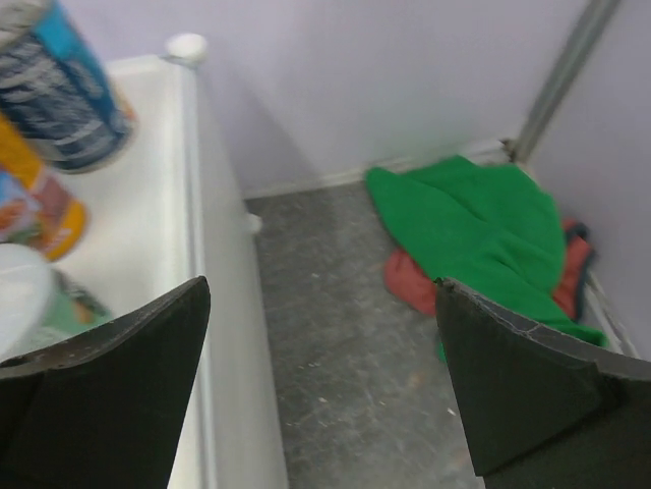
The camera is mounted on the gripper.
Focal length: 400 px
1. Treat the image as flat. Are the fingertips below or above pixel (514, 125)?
Below
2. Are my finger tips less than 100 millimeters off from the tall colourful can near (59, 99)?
No
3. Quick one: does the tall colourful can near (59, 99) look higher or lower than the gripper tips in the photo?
Higher
